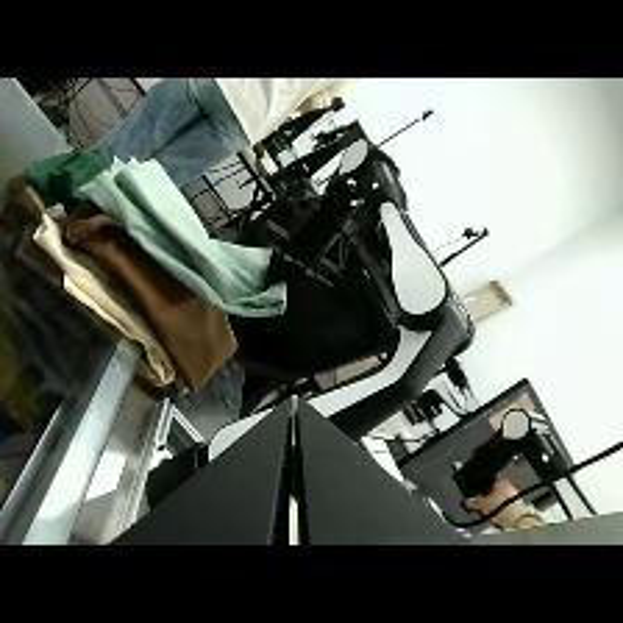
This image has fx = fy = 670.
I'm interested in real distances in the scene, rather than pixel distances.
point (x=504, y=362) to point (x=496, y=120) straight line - 1.53 metres
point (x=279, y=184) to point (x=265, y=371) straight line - 1.06 metres
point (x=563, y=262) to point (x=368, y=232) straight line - 3.08 metres
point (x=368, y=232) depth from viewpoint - 1.68 metres
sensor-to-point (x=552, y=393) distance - 3.58 metres
